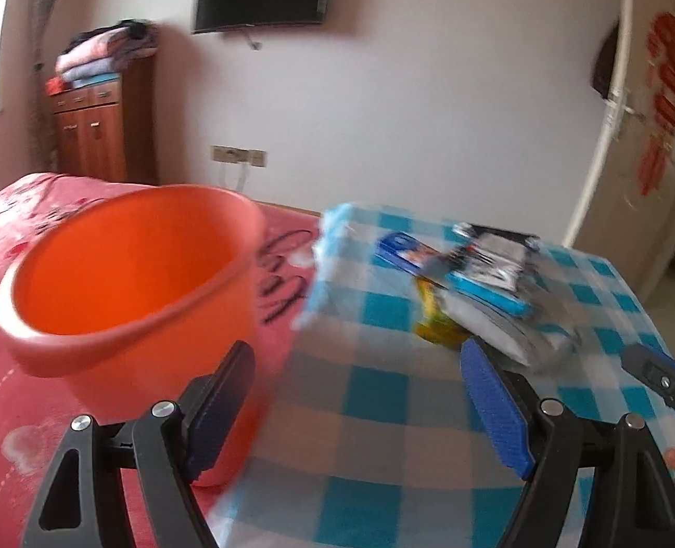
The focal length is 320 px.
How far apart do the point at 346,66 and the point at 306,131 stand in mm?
385

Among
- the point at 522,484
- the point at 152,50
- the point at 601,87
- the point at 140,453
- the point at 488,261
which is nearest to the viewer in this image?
the point at 140,453

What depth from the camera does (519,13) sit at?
0.88m

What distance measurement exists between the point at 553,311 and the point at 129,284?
18.63 inches

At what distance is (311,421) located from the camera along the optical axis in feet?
0.79

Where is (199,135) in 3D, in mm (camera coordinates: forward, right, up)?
(1611, -818, 789)

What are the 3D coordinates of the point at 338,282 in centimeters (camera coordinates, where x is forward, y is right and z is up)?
(38.6, 0.1, -1.0)

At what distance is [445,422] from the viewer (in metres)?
0.25

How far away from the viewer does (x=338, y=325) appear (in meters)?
0.33

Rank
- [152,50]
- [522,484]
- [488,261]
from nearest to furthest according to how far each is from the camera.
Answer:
[522,484]
[488,261]
[152,50]

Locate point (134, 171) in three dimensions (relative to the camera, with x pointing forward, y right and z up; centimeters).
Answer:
(159.5, -125.2, 60.3)

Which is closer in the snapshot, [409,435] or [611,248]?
[409,435]

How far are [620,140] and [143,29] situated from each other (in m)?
2.32

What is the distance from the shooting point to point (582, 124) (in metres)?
1.08

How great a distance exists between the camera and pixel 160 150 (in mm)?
1717

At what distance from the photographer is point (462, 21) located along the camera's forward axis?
39.22 inches

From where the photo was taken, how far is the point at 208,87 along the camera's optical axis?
143.3 cm

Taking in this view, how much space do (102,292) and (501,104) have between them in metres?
1.56

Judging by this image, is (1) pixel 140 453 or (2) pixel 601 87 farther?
(2) pixel 601 87

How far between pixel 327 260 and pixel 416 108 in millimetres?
1205

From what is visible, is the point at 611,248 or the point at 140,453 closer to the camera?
the point at 140,453

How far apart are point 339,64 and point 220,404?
1543mm

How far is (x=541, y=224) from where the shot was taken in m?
1.44
